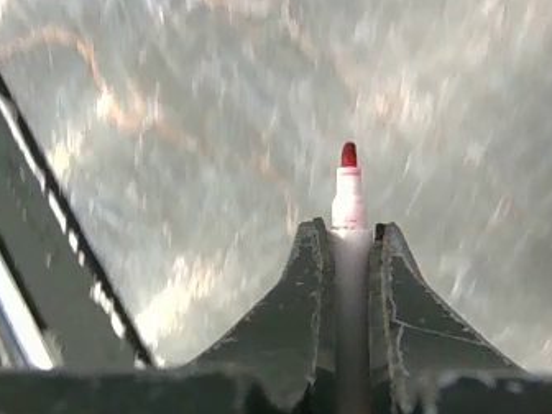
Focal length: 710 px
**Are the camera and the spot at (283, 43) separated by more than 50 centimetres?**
no

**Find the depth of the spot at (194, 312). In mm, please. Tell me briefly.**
The estimated depth of the spot at (194, 312) from the camera is 280 millimetres.

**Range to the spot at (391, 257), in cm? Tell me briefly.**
The spot at (391, 257) lies at roughly 11.8 centimetres from the camera.

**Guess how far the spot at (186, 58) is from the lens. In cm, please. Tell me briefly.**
From the viewpoint of this photo, the spot at (186, 58) is 26.9 centimetres away.

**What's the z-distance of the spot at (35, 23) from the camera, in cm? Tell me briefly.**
From where the picture was taken, the spot at (35, 23) is about 31.6 centimetres away.

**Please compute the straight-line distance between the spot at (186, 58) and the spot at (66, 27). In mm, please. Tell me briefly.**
The spot at (66, 27) lies at a distance from the spot at (186, 58) of about 67 millimetres.

